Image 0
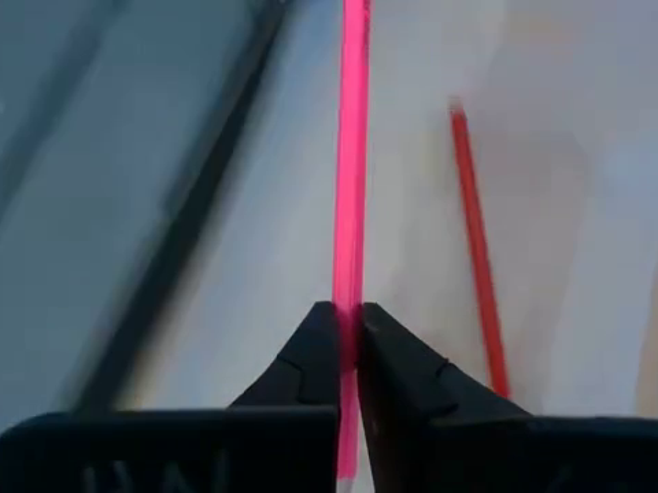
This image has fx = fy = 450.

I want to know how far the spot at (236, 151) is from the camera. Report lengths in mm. 251 millimetres or so.
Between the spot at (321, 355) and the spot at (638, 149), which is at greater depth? Looks like the spot at (638, 149).
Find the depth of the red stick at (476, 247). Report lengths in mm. About 212 millimetres from the camera.
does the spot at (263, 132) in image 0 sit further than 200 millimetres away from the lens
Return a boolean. true
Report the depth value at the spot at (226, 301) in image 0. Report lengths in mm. Estimated at 228 millimetres.
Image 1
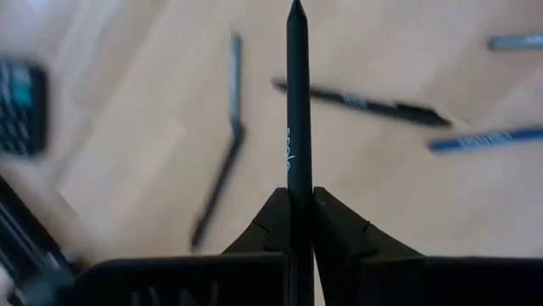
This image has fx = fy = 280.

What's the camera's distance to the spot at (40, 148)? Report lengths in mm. Somewhere near 333 millimetres.
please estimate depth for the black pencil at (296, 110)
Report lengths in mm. Around 99 millimetres.
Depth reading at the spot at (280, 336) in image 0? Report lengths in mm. The spot at (280, 336) in image 0 sits about 219 millimetres away.
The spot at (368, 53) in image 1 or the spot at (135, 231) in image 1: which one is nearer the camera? The spot at (368, 53) in image 1 is closer.
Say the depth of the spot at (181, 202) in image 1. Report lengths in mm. It's roughly 296 millimetres from the lens.
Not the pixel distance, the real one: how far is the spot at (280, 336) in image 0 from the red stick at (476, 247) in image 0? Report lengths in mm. Best guess: 104 millimetres.
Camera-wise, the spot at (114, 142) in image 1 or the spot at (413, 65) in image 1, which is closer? It's the spot at (413, 65) in image 1.
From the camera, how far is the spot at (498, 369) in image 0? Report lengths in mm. I'd estimate 196 millimetres.
